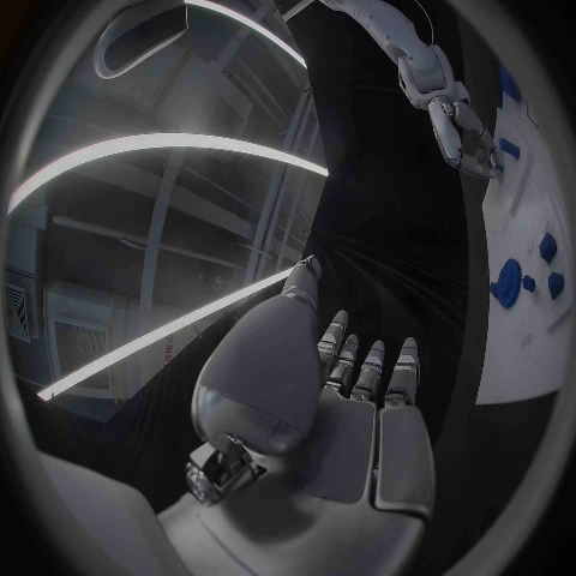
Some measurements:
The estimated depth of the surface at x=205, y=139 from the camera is 104.8 cm.
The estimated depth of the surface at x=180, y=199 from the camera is 176.3 cm.
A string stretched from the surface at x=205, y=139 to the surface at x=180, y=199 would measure 103.3 cm.
